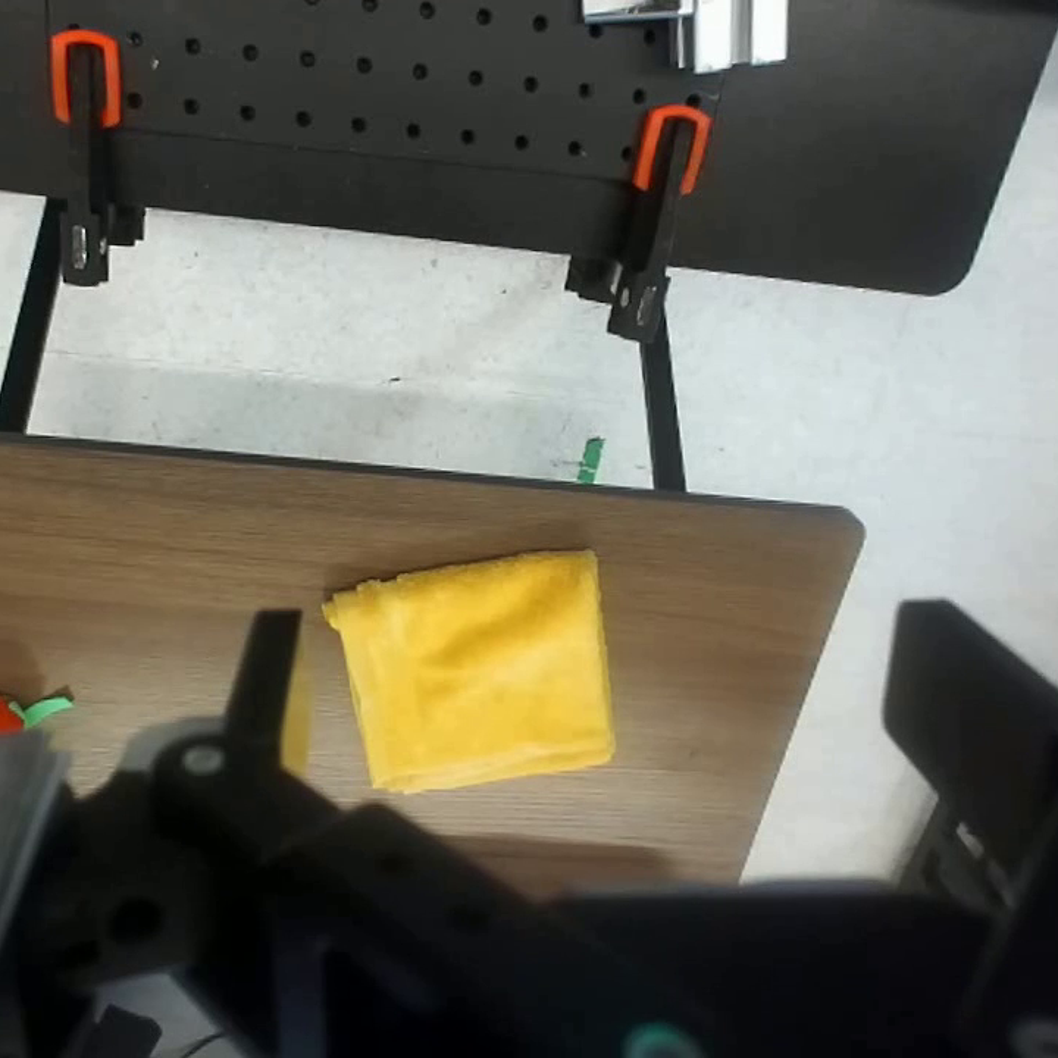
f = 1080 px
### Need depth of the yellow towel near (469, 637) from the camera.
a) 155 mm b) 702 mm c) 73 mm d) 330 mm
b

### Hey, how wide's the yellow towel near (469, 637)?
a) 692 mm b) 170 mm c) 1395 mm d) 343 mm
b

